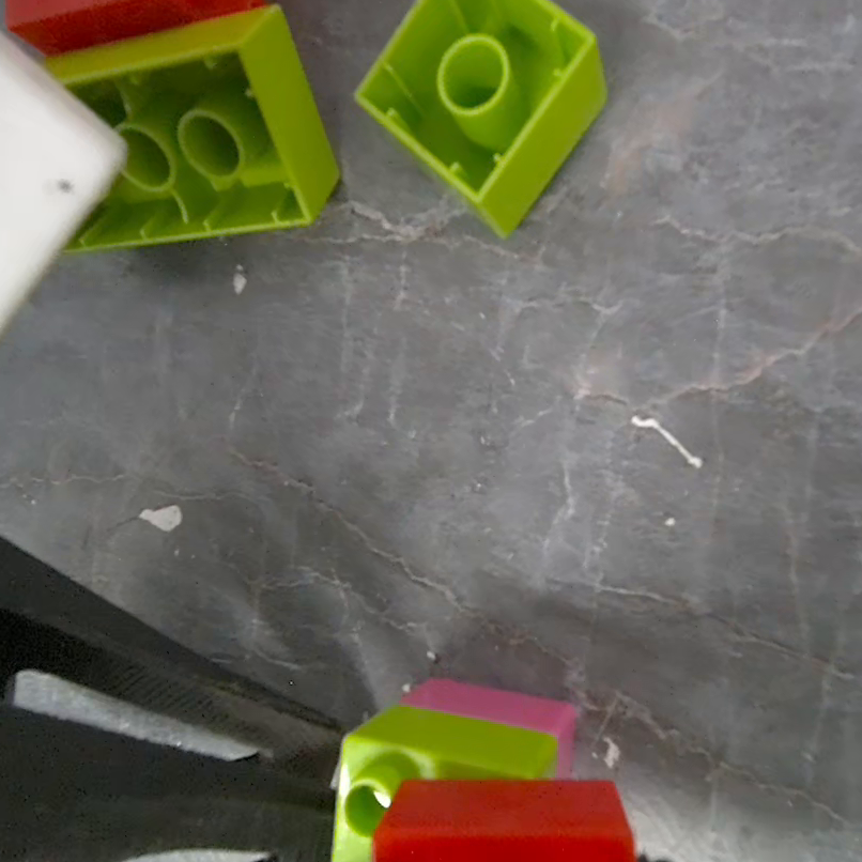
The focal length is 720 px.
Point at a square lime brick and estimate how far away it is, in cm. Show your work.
Pixel: (481, 87)
Opposite edges: (402, 24), (570, 152)
Apparent span = √((570 - 402)² + (152 - 24)²) = 211 px
Actual span ≈ 3.7 cm
Depth = focal length · actual span / apparent span = 720 · 3.7 / 211 = 12.6 cm
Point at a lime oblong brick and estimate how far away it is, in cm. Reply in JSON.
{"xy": [410, 742], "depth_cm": 11.3}
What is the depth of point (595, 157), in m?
0.142
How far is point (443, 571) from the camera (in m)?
0.150
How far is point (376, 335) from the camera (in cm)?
15.5
